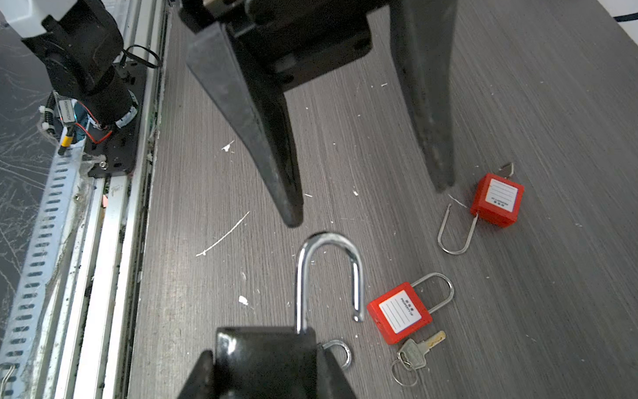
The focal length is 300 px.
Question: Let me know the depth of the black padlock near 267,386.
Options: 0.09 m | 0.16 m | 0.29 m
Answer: 0.09 m

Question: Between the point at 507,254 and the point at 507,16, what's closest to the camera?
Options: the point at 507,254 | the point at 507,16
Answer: the point at 507,254

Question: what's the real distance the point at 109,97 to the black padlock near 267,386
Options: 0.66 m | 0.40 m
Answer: 0.40 m

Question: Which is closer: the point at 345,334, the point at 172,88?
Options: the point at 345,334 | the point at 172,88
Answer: the point at 345,334

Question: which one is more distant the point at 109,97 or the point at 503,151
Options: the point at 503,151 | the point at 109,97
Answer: the point at 503,151

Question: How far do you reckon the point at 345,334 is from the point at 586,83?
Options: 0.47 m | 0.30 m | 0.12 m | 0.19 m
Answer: 0.47 m

